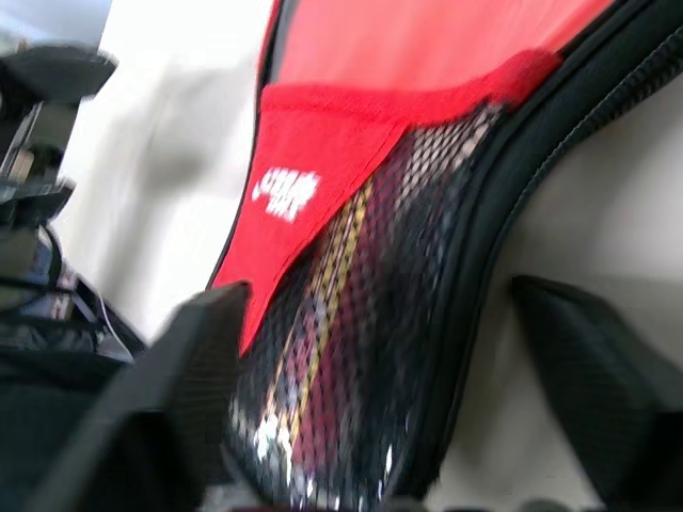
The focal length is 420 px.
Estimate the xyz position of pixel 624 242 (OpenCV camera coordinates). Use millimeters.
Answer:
(62, -3, 90)

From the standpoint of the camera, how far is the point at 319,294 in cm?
11.0

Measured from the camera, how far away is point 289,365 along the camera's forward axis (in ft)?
0.361

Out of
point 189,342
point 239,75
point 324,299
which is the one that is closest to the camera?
point 189,342

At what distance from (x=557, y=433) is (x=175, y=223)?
0.673ft

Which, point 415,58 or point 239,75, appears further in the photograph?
point 239,75

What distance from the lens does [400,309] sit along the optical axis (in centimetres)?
9.1

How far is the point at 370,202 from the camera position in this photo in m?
0.112

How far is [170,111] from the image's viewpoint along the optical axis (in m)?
0.272

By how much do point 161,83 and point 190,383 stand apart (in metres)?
0.284

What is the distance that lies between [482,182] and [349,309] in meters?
0.042

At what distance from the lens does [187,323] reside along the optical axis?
7.7 centimetres

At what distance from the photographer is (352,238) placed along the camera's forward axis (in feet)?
0.364

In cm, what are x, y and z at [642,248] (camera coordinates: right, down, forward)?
(6.5, -0.2, 8.8)

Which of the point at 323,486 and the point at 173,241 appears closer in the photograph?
the point at 323,486

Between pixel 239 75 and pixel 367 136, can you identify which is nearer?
pixel 367 136

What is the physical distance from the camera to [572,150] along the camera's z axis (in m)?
0.096

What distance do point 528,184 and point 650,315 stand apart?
0.119 ft

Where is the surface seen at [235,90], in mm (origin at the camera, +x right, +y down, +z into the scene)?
(-53, -87, 221)

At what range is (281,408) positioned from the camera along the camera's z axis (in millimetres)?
109

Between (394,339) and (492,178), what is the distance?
0.041 meters

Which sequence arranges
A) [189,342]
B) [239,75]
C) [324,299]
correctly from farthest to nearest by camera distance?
[239,75] → [324,299] → [189,342]

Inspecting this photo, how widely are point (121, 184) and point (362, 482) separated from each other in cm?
28.4
